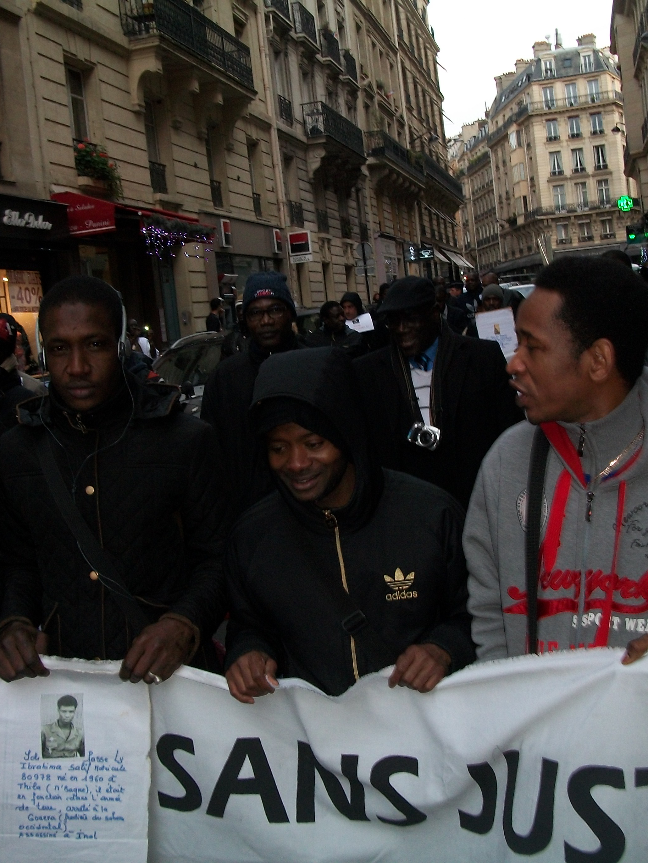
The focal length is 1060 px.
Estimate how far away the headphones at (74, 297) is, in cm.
203.0
